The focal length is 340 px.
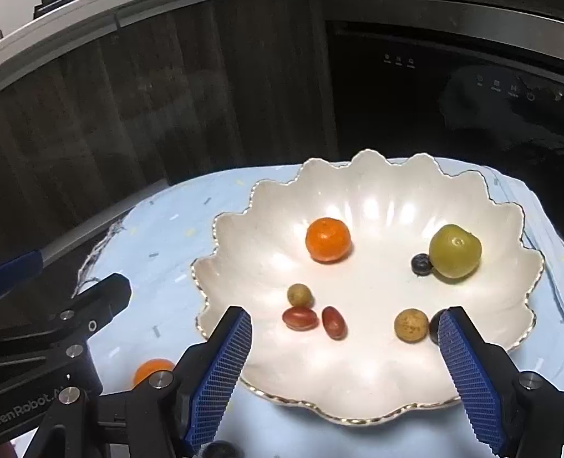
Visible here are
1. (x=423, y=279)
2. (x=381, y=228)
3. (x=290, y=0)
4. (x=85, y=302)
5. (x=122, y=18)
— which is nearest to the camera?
(x=85, y=302)

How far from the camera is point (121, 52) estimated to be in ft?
1.61

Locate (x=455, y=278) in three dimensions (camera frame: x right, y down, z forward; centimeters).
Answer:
(15.5, 4.6, 28.0)

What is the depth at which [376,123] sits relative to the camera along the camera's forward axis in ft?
2.13

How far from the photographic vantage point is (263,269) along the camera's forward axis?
0.34 meters

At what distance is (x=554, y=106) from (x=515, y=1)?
14.7 cm

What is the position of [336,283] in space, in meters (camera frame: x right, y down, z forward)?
(0.050, 0.051, 0.317)

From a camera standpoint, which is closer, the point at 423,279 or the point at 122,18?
the point at 423,279

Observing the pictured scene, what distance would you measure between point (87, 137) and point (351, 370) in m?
0.57

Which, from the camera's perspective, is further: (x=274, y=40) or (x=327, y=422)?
(x=274, y=40)

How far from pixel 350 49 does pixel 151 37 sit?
37.9cm

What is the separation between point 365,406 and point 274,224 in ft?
0.69

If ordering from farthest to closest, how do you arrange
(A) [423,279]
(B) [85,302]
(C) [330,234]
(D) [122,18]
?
1. (D) [122,18]
2. (C) [330,234]
3. (A) [423,279]
4. (B) [85,302]

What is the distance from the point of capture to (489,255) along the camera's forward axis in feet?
0.87

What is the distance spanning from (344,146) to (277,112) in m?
0.18

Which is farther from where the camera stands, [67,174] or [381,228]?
[67,174]

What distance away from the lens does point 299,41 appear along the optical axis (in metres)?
0.66

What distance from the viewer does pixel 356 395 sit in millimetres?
220

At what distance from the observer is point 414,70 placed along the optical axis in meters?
0.49

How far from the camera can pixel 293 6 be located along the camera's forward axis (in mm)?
602

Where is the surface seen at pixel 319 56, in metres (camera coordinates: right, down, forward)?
(0.070, -0.377, 0.679)

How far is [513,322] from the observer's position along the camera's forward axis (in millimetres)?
190
